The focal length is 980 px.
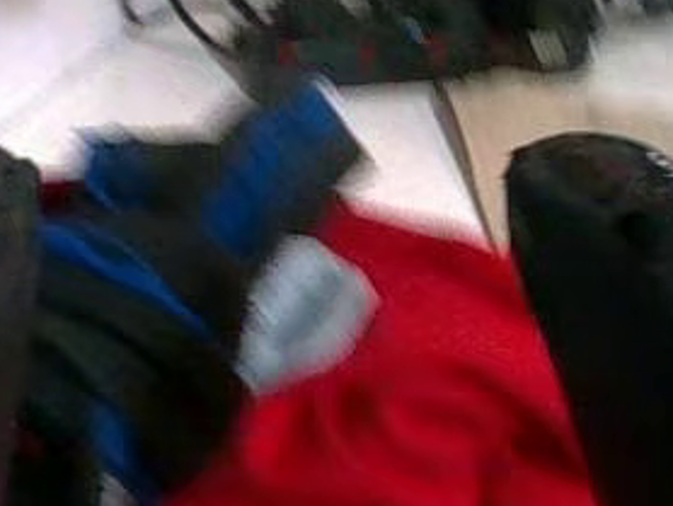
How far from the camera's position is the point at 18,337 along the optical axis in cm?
8.3

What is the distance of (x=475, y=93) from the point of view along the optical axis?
1.997 ft

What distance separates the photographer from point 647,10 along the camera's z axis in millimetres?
744

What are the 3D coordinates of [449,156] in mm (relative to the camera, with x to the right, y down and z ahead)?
(61, -55, 550)

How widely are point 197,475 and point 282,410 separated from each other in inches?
0.83

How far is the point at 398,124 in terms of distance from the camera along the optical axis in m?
0.566

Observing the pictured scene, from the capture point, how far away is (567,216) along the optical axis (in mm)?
87

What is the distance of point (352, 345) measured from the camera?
192 mm

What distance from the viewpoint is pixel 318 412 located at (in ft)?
0.591

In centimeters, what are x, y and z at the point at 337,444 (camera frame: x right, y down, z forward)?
(-0.1, 3.2, 17.6)

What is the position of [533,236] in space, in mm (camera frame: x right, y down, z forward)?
(18, -2, 94)

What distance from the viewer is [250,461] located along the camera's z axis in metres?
0.172

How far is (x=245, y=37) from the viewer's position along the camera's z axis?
1.981 ft
